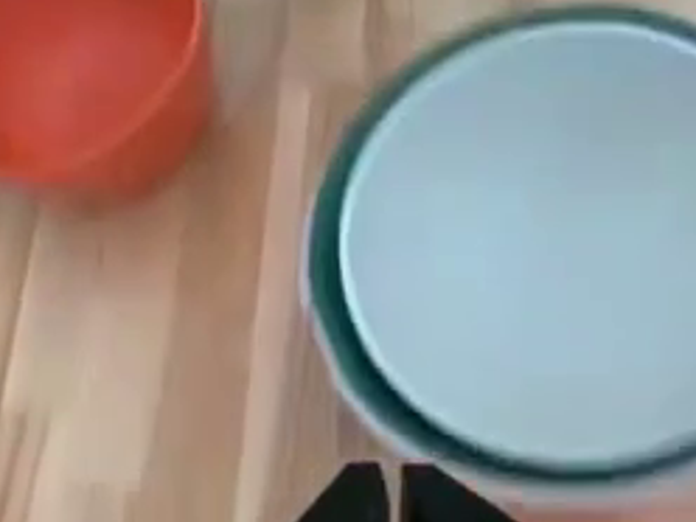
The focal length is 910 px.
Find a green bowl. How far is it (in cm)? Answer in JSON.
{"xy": [582, 486], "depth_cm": 27.5}
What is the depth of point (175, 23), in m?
0.461
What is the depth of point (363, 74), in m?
0.466
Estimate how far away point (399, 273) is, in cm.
30.7
